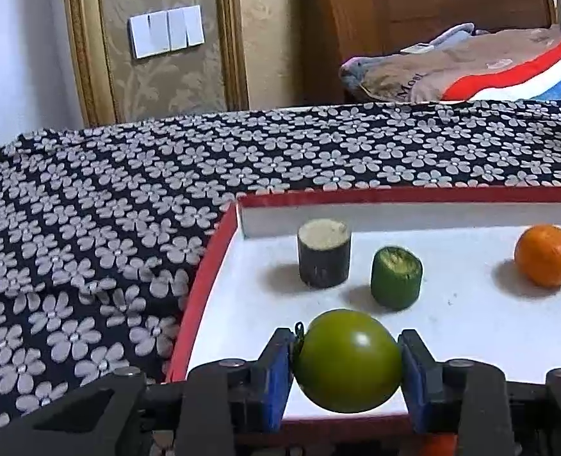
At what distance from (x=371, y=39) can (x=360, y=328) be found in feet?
4.173

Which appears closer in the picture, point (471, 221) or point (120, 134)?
point (471, 221)

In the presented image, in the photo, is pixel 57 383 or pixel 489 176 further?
pixel 489 176

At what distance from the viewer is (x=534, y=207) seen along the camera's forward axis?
0.338 meters

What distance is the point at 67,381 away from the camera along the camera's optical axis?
25.9 centimetres

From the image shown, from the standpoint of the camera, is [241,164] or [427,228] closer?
[427,228]

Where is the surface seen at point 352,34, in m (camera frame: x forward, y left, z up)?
(1.198, -0.182, 0.515)

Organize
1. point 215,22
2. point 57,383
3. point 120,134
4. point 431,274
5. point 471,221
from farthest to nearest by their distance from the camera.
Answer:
point 215,22
point 120,134
point 471,221
point 431,274
point 57,383

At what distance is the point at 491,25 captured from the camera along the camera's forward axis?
5.601 feet

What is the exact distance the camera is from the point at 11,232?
420mm

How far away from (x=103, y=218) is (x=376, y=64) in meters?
0.958

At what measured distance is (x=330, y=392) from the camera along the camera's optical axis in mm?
127

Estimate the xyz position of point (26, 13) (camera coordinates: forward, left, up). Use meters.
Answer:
(0.812, 0.534, 0.429)

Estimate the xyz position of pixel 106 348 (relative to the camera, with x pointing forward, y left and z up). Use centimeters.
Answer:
(28.1, 11.0, -7.4)

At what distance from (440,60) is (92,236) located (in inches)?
43.20

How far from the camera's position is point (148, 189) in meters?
0.473

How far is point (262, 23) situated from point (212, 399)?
120.6cm

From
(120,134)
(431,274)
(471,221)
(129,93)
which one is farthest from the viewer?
(129,93)

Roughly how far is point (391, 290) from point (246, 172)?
247 mm

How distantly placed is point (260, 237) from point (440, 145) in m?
0.258

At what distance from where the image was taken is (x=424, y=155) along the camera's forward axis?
1.592 ft

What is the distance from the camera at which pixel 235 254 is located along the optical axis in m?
0.342

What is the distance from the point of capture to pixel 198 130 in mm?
614
